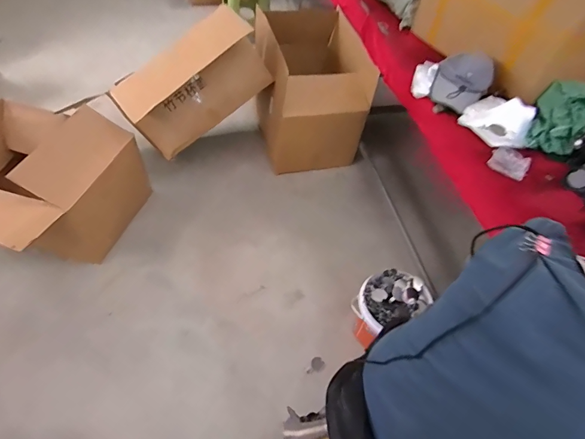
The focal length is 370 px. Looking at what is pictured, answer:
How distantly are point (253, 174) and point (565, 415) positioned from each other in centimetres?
154.9

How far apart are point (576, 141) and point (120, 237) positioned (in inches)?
66.70

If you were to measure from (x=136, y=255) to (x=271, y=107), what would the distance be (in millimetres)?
881

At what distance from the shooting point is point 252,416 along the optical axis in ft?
4.375

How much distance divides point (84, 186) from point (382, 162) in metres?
1.344

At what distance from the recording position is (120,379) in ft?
4.690

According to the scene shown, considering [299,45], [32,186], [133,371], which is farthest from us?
[299,45]

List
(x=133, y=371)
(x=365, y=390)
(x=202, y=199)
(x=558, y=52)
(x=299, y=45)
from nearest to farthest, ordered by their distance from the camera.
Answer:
(x=365, y=390)
(x=558, y=52)
(x=133, y=371)
(x=202, y=199)
(x=299, y=45)

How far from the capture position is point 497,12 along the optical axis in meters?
1.348

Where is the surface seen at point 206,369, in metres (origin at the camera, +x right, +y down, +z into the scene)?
(-0.337, 0.587, 1.438)

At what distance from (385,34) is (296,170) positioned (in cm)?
72.9

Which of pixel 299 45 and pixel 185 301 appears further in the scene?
pixel 299 45

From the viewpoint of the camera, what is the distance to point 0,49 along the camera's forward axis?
86.24 inches

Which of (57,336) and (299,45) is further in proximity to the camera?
(299,45)

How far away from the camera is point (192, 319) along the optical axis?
152.0 cm

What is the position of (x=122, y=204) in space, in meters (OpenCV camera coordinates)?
(-0.715, -0.062, 1.552)

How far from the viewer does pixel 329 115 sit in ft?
5.532

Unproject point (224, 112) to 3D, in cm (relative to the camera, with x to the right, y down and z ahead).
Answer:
(-30.9, -48.9, 167.8)

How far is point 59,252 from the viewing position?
1485mm

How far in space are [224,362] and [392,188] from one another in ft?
3.687

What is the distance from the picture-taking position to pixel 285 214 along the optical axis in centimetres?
173.0

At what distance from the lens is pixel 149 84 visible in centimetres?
141.9

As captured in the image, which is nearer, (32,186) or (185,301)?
(32,186)
